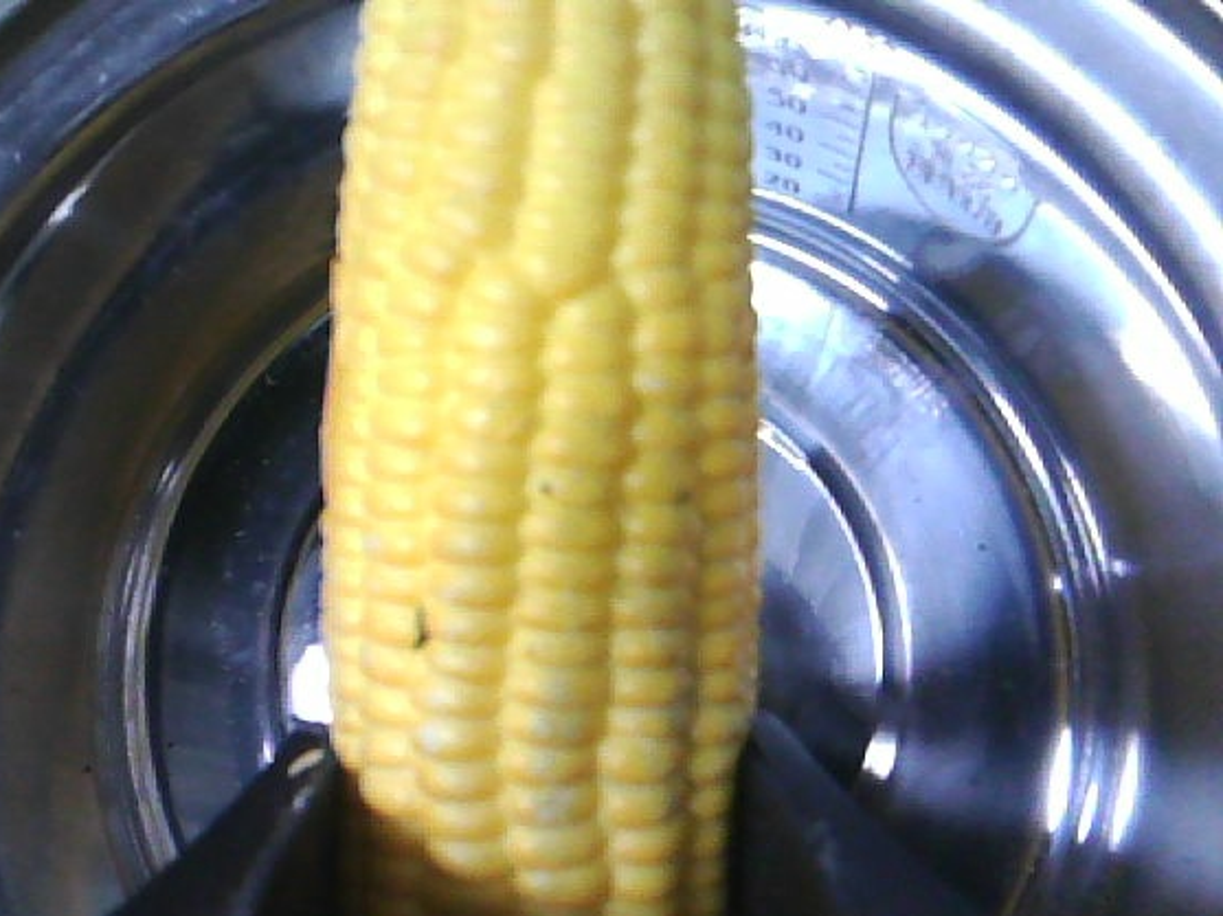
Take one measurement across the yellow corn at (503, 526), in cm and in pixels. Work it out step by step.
Real size ≈ 3.9 cm
Endpoints: (323, 522), (756, 532)
Size in the image = √((756 − 323)² + (532 − 522)²) = 433 px
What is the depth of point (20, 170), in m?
0.172
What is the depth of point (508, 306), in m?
0.086
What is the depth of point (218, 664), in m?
0.222
